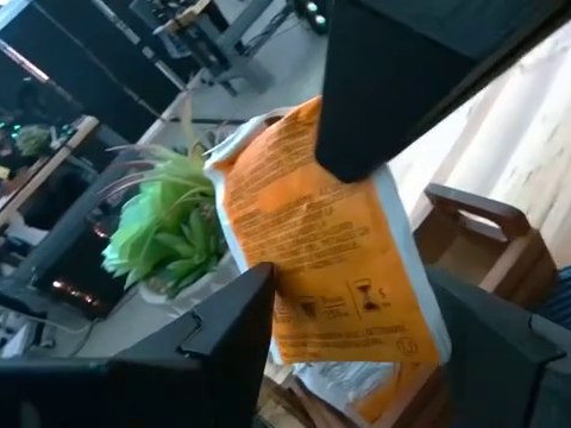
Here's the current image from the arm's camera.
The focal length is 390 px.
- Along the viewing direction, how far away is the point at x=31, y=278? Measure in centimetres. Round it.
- Roughly 271cm.
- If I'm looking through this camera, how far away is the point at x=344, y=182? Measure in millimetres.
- Roughly 82mm.
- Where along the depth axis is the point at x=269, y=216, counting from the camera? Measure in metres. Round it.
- Roughly 0.10m.
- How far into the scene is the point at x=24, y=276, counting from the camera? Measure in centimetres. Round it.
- Roughly 281cm.
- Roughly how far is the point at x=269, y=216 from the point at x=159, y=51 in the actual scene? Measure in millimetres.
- Roughly 4347mm.
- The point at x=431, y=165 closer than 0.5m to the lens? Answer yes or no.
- Yes.
